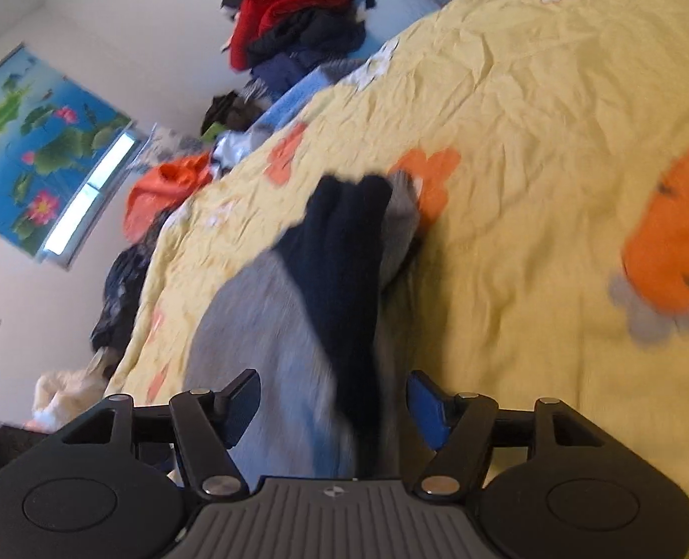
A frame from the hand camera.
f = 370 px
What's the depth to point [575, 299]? 131 mm
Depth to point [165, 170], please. 979 mm
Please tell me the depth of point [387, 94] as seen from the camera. 373 mm
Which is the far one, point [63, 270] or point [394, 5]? point [63, 270]
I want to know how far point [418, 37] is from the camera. 392 mm
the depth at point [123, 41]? 2046 mm
